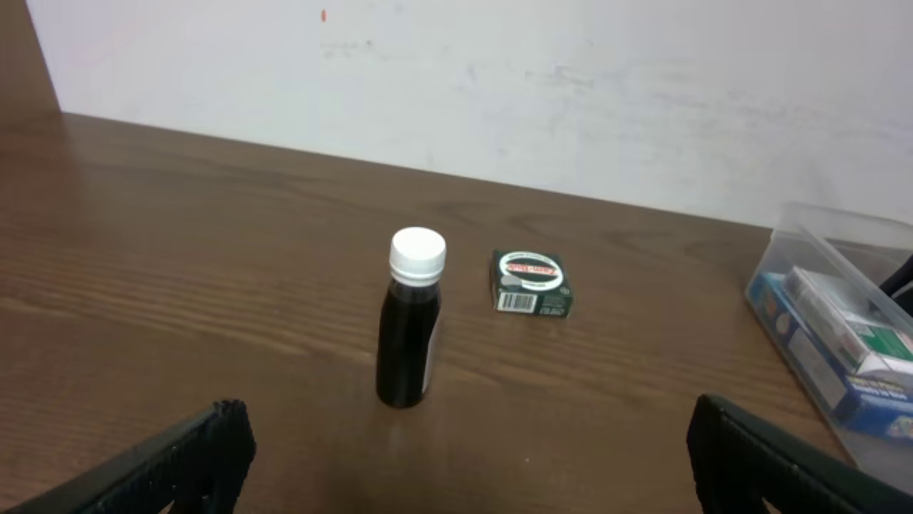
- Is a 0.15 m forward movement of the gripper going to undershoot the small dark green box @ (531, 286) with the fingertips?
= Yes.
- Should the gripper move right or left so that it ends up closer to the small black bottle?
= left
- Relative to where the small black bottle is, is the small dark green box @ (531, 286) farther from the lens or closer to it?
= farther
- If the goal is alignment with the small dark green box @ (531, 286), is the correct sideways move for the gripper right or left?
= right
